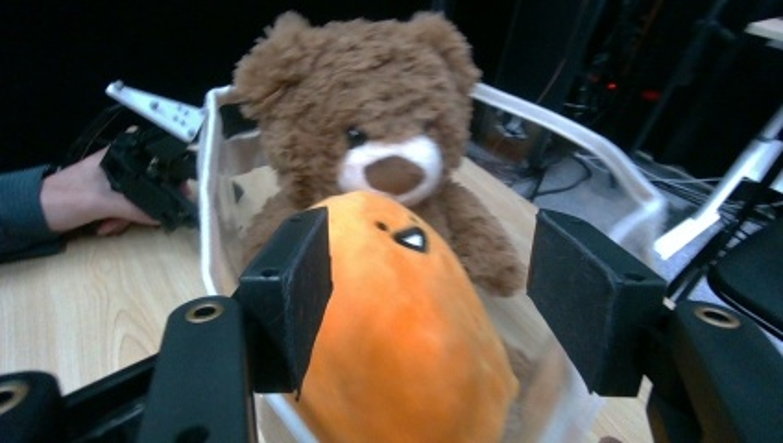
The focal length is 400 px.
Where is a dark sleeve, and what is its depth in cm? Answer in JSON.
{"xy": [28, 240], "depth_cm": 36.0}
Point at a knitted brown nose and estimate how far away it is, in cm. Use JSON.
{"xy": [396, 176], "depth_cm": 22.1}
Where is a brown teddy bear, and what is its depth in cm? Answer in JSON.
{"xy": [351, 87], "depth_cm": 21.6}
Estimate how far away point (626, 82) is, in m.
1.736
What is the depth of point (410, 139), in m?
0.219
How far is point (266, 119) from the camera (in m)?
0.233
